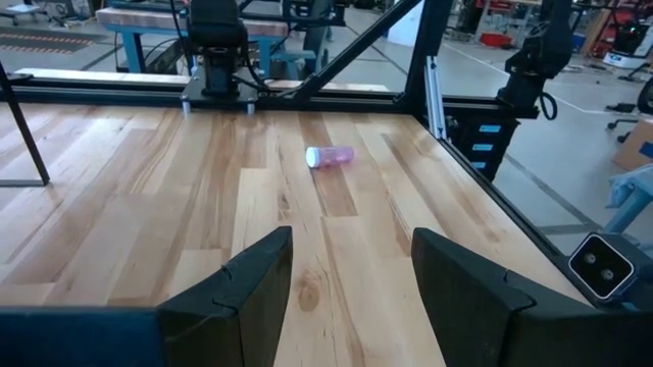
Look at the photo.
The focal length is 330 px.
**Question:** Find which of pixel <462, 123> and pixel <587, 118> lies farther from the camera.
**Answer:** pixel <587, 118>

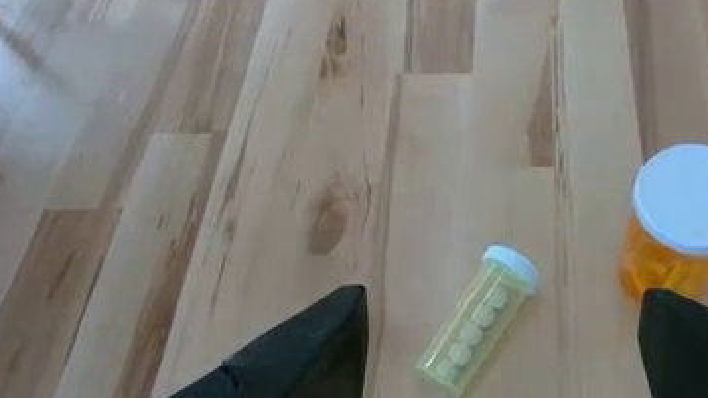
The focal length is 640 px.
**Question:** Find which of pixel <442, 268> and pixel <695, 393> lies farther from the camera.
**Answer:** pixel <442, 268>

